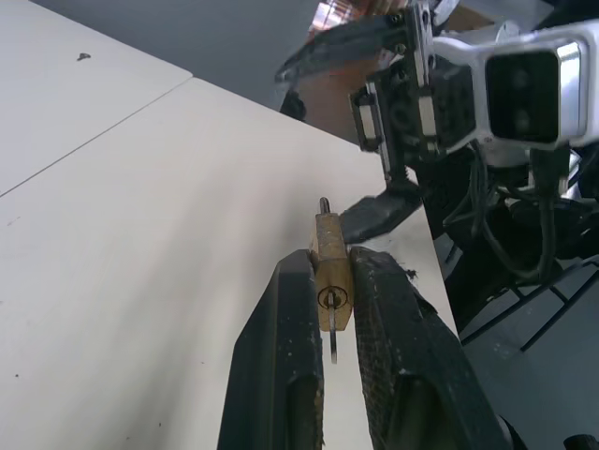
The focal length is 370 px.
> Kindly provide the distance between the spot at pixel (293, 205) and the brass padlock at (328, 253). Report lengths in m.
0.280 meters
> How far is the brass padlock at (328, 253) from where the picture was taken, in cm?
9.9 centimeters
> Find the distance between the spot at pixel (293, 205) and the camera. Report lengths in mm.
377 millimeters
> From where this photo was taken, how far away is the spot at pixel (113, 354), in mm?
199 millimeters
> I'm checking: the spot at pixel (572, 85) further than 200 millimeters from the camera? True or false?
false
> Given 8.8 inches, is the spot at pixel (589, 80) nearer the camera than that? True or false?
true
